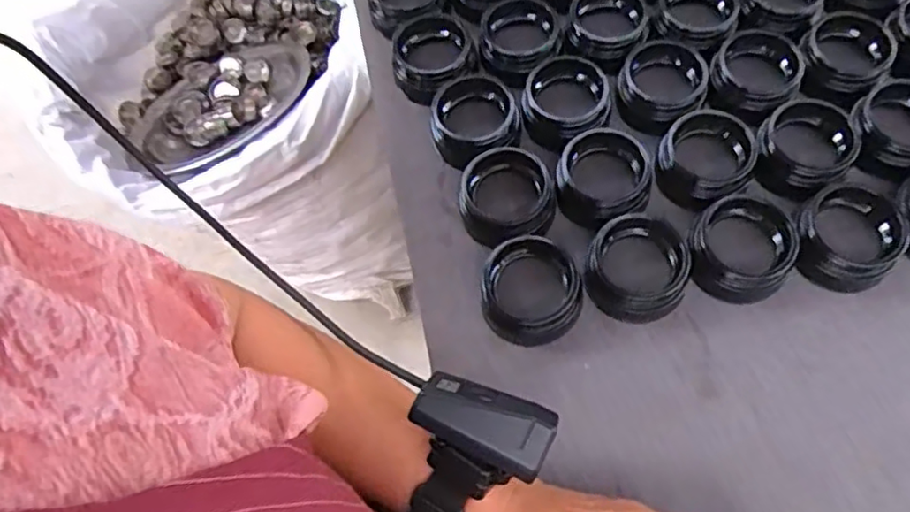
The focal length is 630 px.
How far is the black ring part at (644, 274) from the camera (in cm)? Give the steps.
Edge pixels: (637, 213), (637, 323)
Physical size ≈ 7.0 cm
Size in pixels = 323 - 213 = 110 px
Distance = focal length · physical size / size in pixels = 630 · 7.0 / 110 = 40.1 cm
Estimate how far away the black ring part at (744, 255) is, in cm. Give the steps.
Edge pixels: (744, 193), (744, 304)
Physical size ≈ 7.0 cm
Size in pixels = 304 - 193 = 111 px
Distance = focal length · physical size / size in pixels = 630 · 7.0 / 111 = 39.7 cm
